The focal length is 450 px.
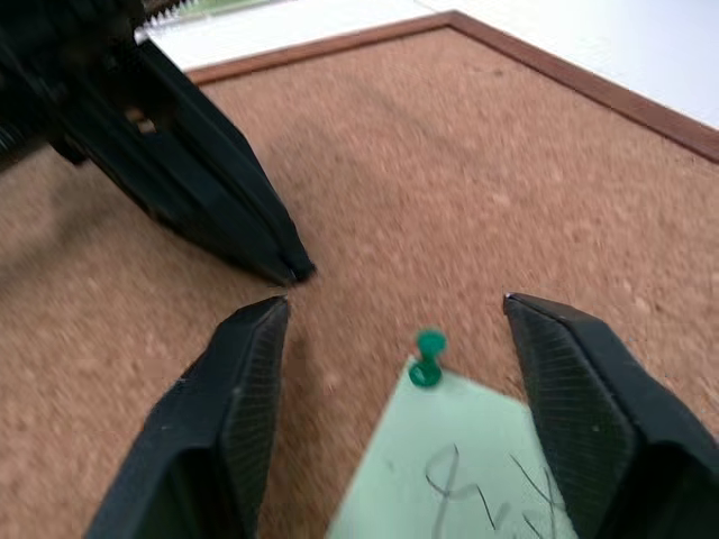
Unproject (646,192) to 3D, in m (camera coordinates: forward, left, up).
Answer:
(0.150, -0.101, 0.027)

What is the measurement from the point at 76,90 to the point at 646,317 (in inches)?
6.10

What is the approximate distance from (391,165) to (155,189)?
0.282ft

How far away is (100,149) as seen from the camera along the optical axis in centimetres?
10.7

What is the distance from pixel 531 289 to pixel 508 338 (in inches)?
0.76

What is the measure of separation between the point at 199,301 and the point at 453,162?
103 mm

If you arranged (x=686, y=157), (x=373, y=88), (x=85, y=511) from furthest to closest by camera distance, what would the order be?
(x=373, y=88) > (x=686, y=157) > (x=85, y=511)

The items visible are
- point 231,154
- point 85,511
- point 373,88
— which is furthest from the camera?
point 373,88

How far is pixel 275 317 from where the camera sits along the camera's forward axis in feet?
0.321

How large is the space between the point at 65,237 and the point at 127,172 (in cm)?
5.3

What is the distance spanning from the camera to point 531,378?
0.096 meters

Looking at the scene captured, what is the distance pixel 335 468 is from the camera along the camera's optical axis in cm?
9.1

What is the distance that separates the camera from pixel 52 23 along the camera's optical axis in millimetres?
93

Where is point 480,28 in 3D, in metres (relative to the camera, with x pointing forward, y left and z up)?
(0.250, -0.073, 0.139)

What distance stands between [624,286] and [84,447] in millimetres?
141

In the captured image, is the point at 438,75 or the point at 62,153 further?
the point at 438,75

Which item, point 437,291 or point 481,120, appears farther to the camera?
point 481,120

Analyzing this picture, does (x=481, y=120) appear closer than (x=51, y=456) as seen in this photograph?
No

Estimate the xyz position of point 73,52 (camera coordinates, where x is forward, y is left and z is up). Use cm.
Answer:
(10.1, 6.5, 5.1)

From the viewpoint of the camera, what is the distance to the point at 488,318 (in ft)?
0.381

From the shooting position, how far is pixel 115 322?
118 mm

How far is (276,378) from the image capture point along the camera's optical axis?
3.82 inches

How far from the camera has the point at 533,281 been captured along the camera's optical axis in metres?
0.124
